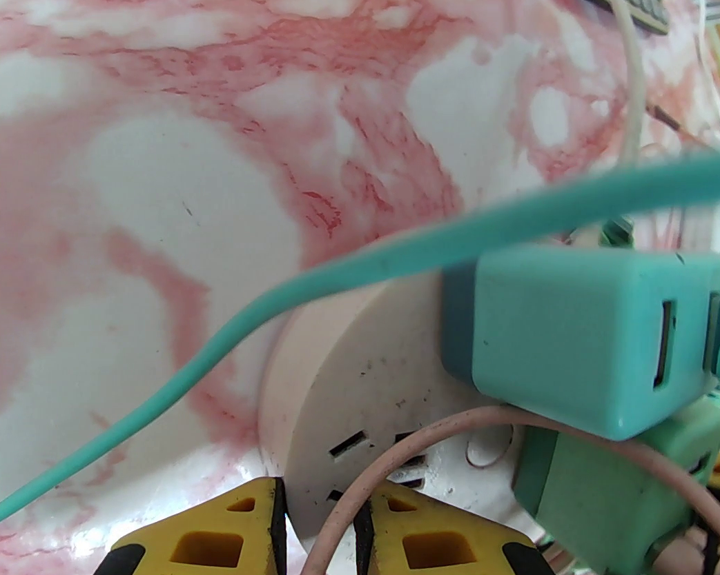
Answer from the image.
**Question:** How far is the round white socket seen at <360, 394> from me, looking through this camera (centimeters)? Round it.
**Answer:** 9

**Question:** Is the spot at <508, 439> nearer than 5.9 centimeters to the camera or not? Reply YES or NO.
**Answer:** NO

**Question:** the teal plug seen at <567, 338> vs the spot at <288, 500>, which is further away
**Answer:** spot at <288, 500>

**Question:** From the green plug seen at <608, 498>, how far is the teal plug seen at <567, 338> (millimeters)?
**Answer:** 42

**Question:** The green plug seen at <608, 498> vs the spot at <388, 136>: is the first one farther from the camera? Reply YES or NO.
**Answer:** NO

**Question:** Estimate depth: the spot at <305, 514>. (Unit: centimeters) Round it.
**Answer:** 8

